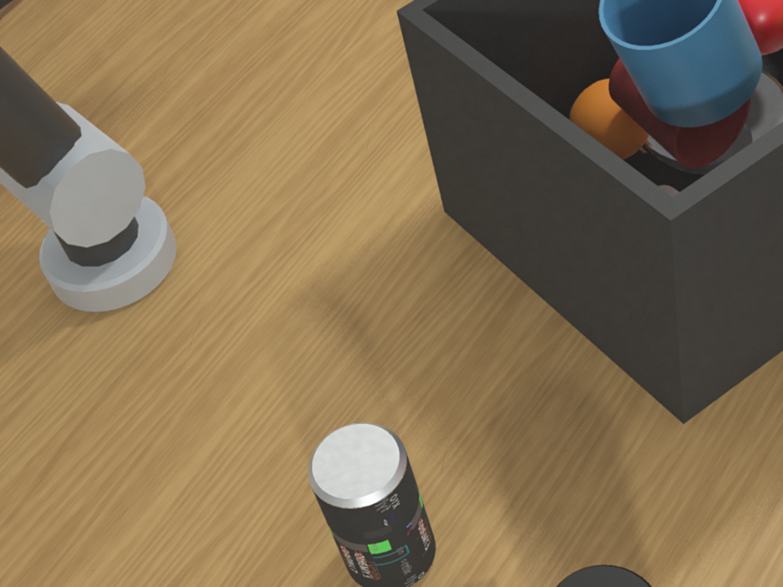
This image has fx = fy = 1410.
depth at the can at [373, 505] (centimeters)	90
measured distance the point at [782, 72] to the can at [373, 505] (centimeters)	59
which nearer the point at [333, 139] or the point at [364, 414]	point at [364, 414]
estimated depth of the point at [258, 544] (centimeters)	103
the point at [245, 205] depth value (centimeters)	127
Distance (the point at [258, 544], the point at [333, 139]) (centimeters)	42
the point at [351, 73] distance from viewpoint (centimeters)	135
